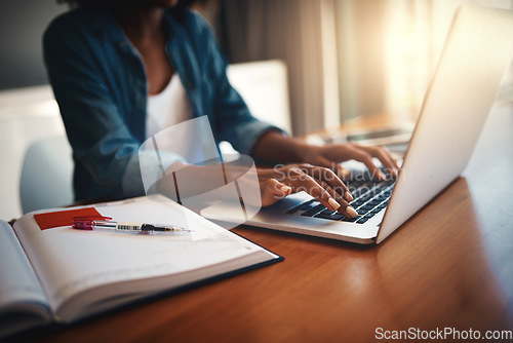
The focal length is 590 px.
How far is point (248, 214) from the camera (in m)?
0.713
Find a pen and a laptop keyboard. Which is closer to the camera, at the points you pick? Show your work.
Pen: pixel (122, 226), depth ≈ 64.5 cm
Laptop keyboard: pixel (361, 201), depth ≈ 73.0 cm
Compare the depths: 64.5 < 73.0
Answer: pen
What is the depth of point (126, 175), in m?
0.840
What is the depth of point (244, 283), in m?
0.575
